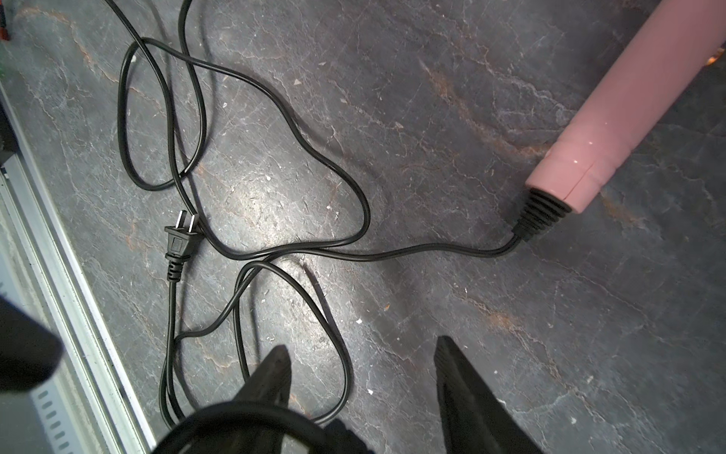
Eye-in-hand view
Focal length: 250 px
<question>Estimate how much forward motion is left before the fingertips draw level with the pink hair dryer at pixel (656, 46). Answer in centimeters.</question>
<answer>9.3</answer>
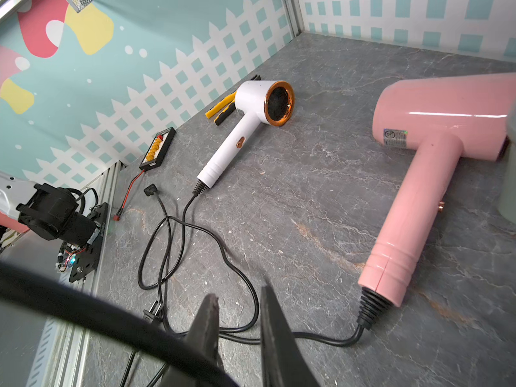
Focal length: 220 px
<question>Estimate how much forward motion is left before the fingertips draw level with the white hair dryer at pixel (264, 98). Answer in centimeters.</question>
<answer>34.8</answer>
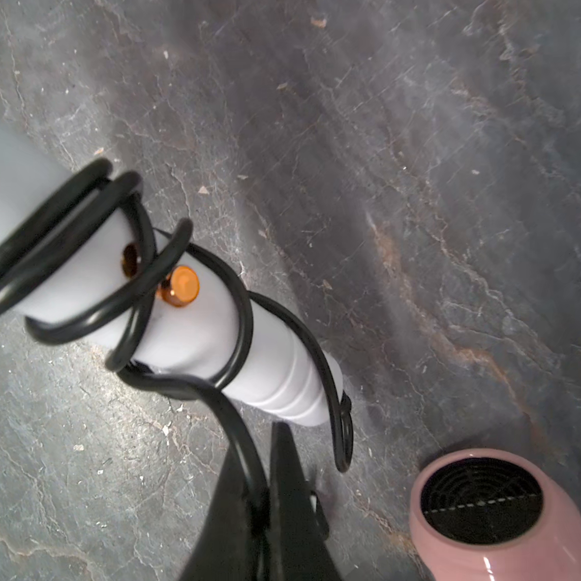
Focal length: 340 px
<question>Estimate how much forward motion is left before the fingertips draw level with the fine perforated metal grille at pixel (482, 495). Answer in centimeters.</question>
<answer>4.2</answer>
